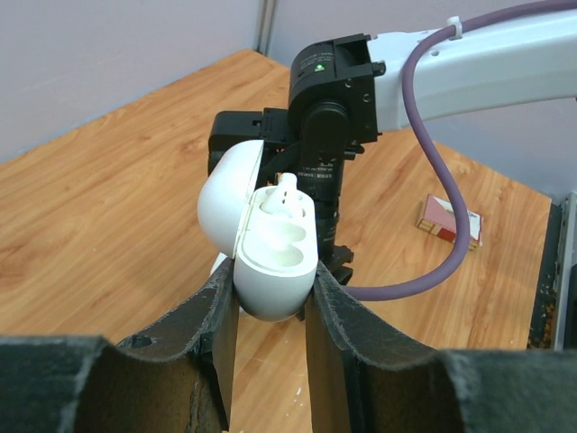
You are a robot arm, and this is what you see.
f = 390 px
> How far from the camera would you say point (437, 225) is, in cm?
~59.3 centimeters
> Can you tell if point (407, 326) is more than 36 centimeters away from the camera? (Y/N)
Y
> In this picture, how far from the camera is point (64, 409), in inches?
~1.2 inches
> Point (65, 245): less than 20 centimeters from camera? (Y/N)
N
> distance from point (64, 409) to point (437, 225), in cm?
~61.3 centimeters
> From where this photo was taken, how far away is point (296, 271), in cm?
~10.8 centimeters
